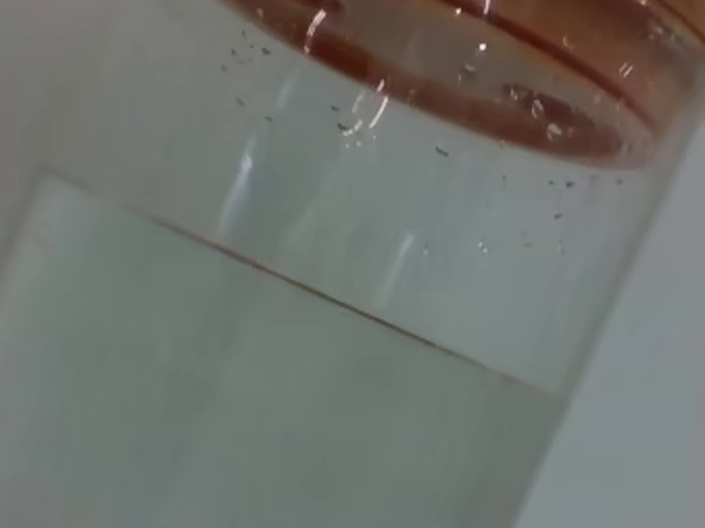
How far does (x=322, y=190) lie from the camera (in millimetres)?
271

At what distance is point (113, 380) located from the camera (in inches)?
10.85

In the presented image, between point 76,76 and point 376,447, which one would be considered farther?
point 76,76

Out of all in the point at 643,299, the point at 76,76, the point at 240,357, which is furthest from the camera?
the point at 643,299

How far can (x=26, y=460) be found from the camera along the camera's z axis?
0.283 metres

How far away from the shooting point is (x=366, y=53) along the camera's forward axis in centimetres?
27.4

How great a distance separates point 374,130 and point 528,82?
3.6cm

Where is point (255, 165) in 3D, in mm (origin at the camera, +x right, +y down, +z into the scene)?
(-21, -21, 271)

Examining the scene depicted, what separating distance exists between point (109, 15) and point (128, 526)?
21.3 centimetres

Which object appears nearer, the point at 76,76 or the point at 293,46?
the point at 293,46

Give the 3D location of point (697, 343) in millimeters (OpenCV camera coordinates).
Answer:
(181, 42, 684)

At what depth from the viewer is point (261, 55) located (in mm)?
275

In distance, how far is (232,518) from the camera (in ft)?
0.901

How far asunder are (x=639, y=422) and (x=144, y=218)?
457 mm

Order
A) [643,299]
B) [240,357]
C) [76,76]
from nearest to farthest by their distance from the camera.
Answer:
[240,357]
[76,76]
[643,299]

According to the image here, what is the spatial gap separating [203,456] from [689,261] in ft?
1.435

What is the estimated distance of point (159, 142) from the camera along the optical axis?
0.904 ft

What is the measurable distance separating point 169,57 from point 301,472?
0.095m

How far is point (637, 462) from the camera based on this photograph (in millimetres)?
688

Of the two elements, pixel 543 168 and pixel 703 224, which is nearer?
pixel 543 168

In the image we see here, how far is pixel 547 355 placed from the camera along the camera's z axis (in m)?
0.289

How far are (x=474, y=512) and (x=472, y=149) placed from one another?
8.2 cm

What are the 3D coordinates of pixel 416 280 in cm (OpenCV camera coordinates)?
(1.4, 0.4, 27.4)
